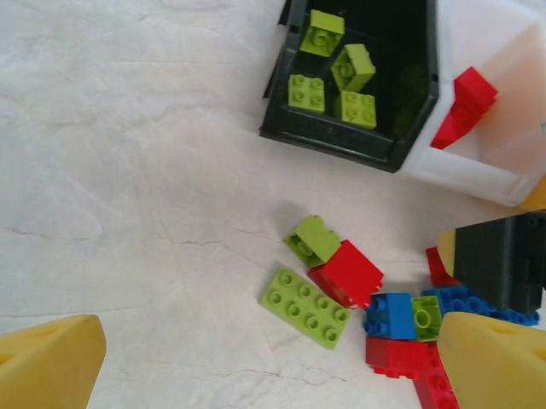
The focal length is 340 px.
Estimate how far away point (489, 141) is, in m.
0.336
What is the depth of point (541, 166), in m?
0.277
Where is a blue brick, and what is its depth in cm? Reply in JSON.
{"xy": [389, 314], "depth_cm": 23.4}
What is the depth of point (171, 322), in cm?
22.6
